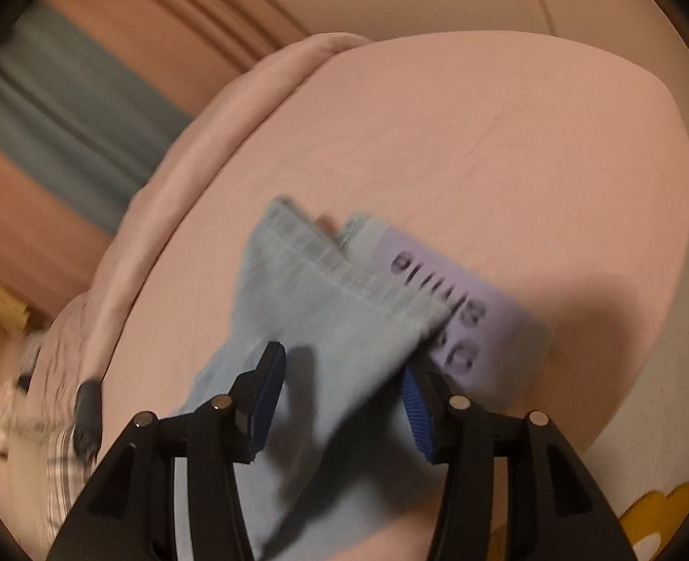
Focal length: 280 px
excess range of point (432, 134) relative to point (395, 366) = 78 mm.
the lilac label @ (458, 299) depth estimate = 114 mm.
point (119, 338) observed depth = 594 mm.
